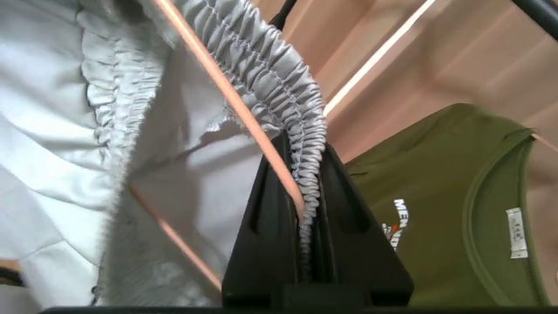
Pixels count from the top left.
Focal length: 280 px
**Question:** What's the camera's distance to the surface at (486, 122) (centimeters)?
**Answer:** 39.9 centimeters

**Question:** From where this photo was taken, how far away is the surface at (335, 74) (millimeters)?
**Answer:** 683 millimeters

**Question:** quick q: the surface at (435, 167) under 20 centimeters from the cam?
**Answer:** no

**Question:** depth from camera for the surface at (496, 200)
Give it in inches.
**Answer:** 13.2 inches

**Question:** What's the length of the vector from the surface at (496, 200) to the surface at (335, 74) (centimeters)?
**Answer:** 44.6 centimeters

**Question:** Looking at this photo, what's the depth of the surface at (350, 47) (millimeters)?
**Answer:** 623 millimeters

